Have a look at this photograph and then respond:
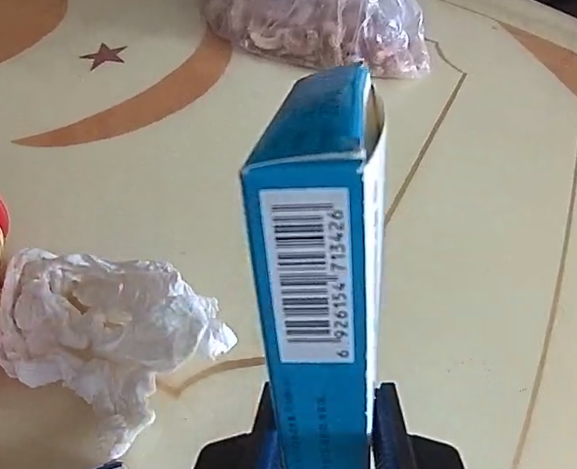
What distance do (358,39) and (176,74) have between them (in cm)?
12.8

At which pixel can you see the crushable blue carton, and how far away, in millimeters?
[323,287], 78 millimeters

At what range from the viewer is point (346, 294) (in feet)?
0.257

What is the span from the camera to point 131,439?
0.197m

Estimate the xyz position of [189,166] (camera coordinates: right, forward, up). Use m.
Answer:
(-0.056, 0.301, 0.038)

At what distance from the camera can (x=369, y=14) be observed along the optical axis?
0.343 m

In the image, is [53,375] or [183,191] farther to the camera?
[183,191]

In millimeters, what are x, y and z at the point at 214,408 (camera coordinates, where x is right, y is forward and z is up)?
(-31, 210, -70)

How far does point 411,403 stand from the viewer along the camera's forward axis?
216 mm

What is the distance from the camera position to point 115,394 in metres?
0.199

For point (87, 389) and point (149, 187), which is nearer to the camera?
point (87, 389)

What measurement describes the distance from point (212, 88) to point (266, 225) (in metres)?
0.300

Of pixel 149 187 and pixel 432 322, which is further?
pixel 149 187

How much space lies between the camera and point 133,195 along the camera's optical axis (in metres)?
0.284

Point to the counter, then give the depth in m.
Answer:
(511,165), 0.326 m

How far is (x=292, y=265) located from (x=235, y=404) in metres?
0.151

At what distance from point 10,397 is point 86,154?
0.154 meters

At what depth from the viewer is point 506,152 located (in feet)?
1.096

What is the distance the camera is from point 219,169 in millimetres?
302
